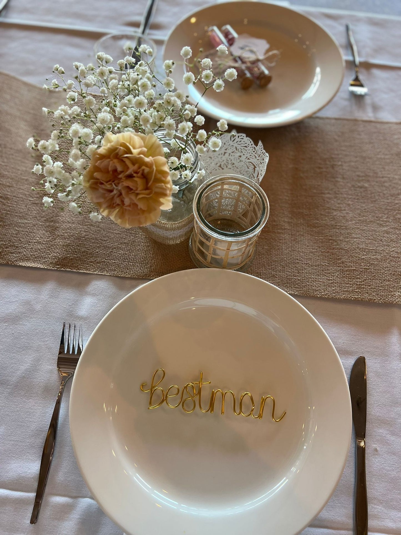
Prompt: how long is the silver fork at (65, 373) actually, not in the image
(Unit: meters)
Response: 0.202 m end to end.

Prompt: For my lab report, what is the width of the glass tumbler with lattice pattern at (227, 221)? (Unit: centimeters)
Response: About 7.0 cm, judging by the image.

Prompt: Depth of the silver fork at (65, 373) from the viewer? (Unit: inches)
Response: The depth is 17.5 in.

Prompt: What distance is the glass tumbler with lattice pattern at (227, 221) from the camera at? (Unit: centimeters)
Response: 48.8 cm from the camera.

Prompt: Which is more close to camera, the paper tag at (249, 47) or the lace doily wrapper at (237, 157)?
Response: The lace doily wrapper is the nearer one.

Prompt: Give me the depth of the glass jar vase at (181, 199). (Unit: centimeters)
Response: Close to 44.6 cm.

